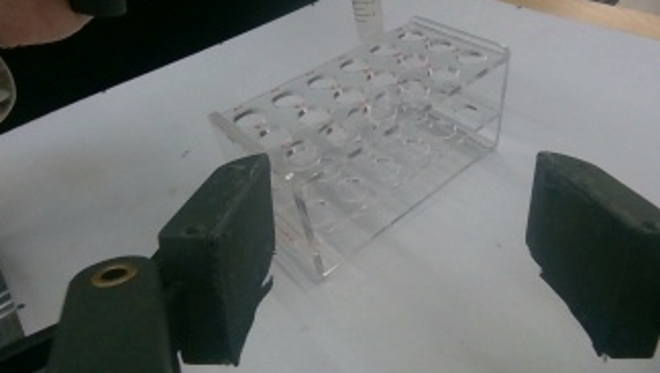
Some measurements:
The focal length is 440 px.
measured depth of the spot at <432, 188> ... 0.273 meters.
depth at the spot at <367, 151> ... 0.212 meters.
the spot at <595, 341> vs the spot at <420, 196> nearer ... The spot at <595, 341>.
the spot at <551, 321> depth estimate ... 0.201 meters.
